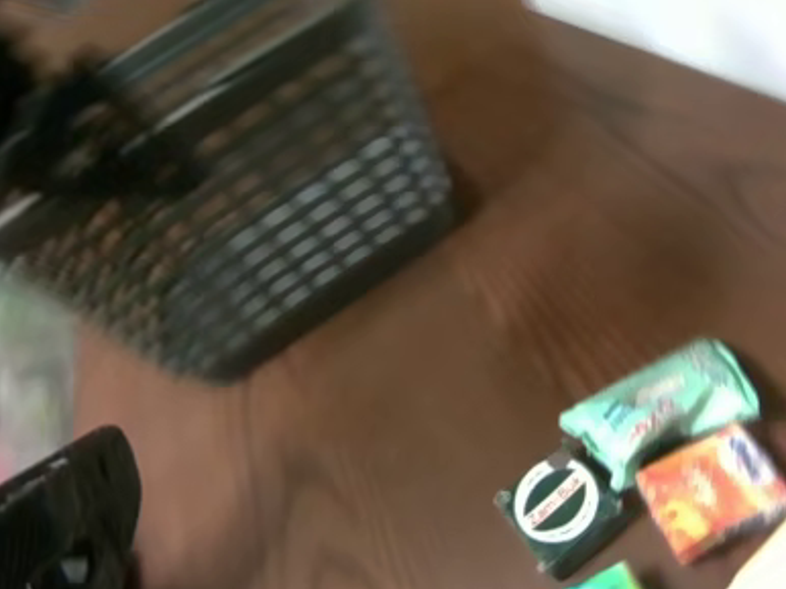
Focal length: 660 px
How wide do my fingers need to spread to hold the small orange packet at (715, 490), in cm? 5.3 centimetres.
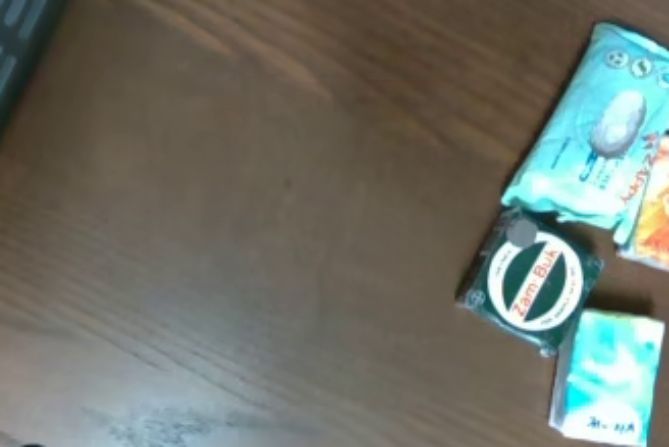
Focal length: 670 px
How wide do my fingers need to spread to hold the green packet at (529, 280), in cm? 6.8 centimetres.
